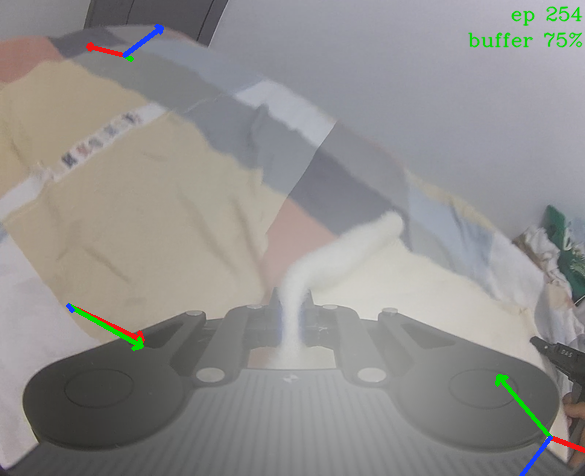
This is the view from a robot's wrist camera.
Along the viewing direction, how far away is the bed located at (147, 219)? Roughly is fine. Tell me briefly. Roughly 20 centimeters from the viewpoint.
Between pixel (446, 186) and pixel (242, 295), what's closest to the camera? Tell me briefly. pixel (242, 295)
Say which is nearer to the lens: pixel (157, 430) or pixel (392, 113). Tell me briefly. Closer: pixel (157, 430)
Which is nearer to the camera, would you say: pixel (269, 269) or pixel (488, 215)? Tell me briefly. Pixel (269, 269) is nearer the lens.
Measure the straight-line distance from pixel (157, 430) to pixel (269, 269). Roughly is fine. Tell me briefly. The distance is about 19 centimeters.
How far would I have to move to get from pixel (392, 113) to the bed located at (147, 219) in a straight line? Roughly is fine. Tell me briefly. It comes to 100 centimeters.
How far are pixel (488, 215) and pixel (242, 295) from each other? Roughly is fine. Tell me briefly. It's about 127 centimeters.
